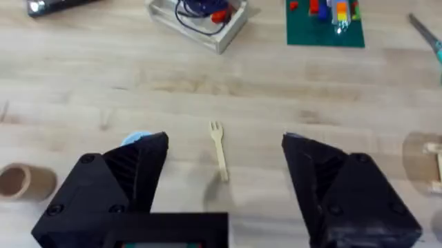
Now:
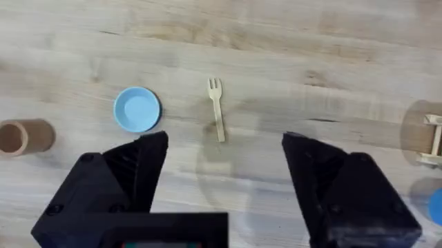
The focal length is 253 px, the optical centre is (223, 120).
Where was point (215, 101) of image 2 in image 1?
[216, 141]
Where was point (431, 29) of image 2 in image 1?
[404, 72]
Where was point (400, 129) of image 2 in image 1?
[402, 160]
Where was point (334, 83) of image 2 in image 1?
[328, 121]
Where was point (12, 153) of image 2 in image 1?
[10, 198]
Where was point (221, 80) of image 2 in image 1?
[222, 123]
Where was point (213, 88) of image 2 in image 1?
[214, 129]
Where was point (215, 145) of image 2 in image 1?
[218, 185]
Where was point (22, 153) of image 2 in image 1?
[21, 197]
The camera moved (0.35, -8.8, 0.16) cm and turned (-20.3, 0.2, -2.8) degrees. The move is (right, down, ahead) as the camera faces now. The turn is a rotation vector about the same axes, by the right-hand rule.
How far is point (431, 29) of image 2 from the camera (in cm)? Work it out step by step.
In image 1: (404, 72)
Lens distortion: small
Without the rotation = (404, 72) rotated by (20.3, -0.2, 2.8) degrees = (432, -21)
Parallax in y = -21 - 29 = -50 px
Pixels from centre = -21 - 120 = -141 px
Depth = (focal length · move down - pixels from centre · move ahead) / parallax = (253 · (-8.8) - (-141) · 0.16) / (-50) = (-2226.4 - (-22.56)) / (-50) = -2203.84 / (-50) = 44.1 cm
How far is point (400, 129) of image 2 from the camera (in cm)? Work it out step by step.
In image 1: (402, 160)
Lens distortion: small
Without the rotation = (402, 160) rotated by (20.3, -0.2, 2.8) degrees = (401, 78)
Parallax in y = 78 - 129 = -51 px
Pixels from centre = 78 - 120 = -42 px
Depth = (focal length · move down - pixels from centre · move ahead) / parallax = (253 · (-8.8) - (-42) · 0.16) / (-51) = (-2226.4 - (-6.72)) / (-51) = -2219.68 / (-51) = 43.5 cm
